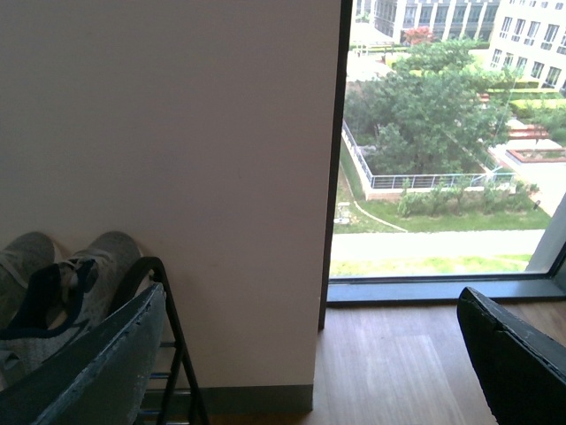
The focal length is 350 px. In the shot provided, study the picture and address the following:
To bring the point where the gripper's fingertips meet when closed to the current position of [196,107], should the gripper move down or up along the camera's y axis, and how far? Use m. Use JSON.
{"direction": "up", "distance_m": 0.174}

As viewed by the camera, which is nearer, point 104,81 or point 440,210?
point 104,81

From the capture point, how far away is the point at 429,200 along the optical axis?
1.069 metres

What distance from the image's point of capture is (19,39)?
43.2 cm

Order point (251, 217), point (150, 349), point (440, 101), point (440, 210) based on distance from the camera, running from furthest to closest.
point (440, 210) → point (440, 101) → point (251, 217) → point (150, 349)

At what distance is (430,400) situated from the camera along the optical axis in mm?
947

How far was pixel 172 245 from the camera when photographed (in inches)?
23.73

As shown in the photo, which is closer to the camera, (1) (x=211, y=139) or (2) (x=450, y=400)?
(1) (x=211, y=139)

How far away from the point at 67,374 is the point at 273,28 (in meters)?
0.458

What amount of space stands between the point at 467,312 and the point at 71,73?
533 mm

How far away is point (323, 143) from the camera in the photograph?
52.4 cm

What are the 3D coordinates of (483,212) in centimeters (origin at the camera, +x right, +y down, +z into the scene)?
(63.6, -1.2, 111.3)

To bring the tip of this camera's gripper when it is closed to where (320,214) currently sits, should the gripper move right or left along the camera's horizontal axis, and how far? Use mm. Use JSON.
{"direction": "right", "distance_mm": 55}

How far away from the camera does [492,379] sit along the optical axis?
85 millimetres

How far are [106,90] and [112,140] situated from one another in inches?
2.75

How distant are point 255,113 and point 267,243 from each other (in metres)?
0.227

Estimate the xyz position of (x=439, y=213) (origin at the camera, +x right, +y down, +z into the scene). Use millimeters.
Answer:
(490, -9, 1104)

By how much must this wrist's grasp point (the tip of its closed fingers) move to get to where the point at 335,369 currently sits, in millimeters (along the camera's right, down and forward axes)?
(147, 431, 940)

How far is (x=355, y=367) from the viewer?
1049mm

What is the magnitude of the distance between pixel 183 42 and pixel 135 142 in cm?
15.9

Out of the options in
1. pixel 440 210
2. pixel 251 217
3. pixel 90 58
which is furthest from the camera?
pixel 440 210

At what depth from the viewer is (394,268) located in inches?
48.54

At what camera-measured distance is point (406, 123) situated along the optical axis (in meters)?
0.893

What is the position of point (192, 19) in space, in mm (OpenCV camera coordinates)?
(-112, -243, 429)

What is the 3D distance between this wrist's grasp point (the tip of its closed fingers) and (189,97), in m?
0.444

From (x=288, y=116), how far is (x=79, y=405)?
472mm

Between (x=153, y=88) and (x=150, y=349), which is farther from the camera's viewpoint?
(x=153, y=88)
